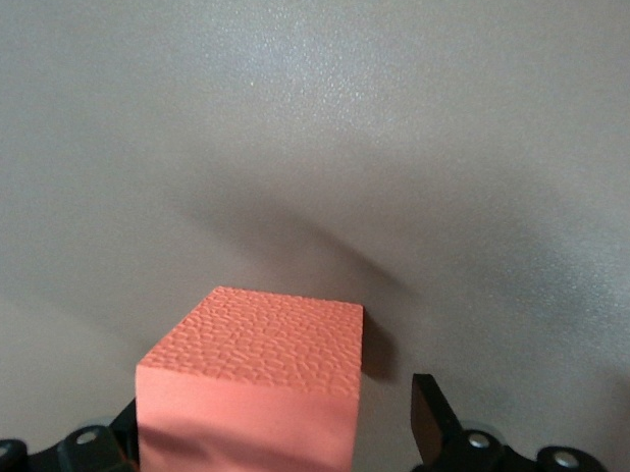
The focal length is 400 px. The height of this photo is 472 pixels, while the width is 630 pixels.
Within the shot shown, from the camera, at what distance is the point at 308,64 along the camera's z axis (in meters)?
0.14

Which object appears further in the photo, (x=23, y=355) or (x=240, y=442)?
(x=23, y=355)

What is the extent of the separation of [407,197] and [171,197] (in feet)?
0.30

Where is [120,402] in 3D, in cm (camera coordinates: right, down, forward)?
(-9.1, 7.8, 18.4)

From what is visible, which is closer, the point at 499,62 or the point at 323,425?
the point at 323,425

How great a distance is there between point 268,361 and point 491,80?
0.12 m

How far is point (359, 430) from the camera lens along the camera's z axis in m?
0.17

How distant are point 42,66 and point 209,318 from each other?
11.7 centimetres

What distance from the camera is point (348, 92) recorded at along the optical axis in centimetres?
14.1

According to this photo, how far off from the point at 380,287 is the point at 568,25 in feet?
0.36

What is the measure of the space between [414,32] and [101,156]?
0.13 meters

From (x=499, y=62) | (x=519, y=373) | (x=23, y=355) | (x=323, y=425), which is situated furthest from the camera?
(x=23, y=355)

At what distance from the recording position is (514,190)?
0.14 meters

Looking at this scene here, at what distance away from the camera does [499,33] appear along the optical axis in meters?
0.13

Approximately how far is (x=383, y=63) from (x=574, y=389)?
147 millimetres

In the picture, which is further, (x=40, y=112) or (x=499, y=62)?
(x=40, y=112)

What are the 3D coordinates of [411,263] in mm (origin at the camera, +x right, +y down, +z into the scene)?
(37, 11, 152)

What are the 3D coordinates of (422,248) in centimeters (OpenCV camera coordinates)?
(4.1, 0.5, 15.0)

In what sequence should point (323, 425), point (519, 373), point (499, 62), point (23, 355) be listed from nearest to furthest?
point (323, 425) < point (499, 62) < point (519, 373) < point (23, 355)

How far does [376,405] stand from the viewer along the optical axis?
16.7 centimetres

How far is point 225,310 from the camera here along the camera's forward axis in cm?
14.3

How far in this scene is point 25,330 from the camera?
0.18 m

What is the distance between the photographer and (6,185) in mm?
166
